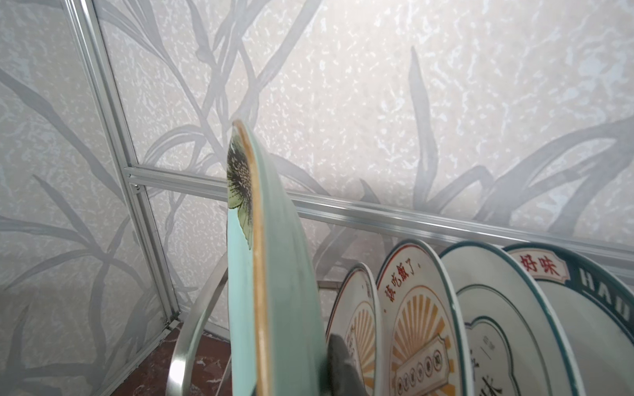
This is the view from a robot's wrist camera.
distance from camera to the dark outline motif near (492, 393) (cm) ... 20.0
distance from camera to the dark-green-rimmed white plate near (609, 304) (cm) ... 17.4
distance from camera to pixel (111, 198) (cm) ... 56.0
distance from camera to pixel (144, 50) (cm) ... 45.7
distance from camera to pixel (245, 102) (cm) ... 42.8
